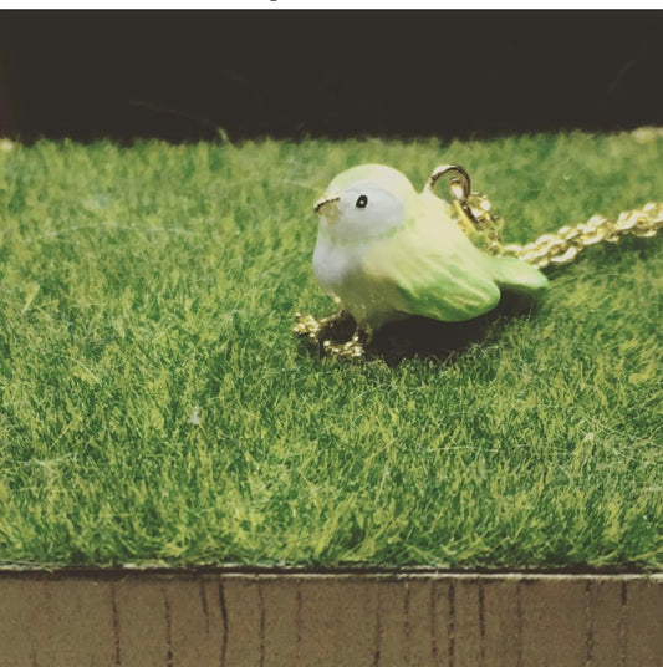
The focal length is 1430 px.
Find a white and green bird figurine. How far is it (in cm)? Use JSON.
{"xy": [404, 254], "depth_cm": 12.5}
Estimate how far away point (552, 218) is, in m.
0.168
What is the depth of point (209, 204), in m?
0.173
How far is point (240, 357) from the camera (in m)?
0.132
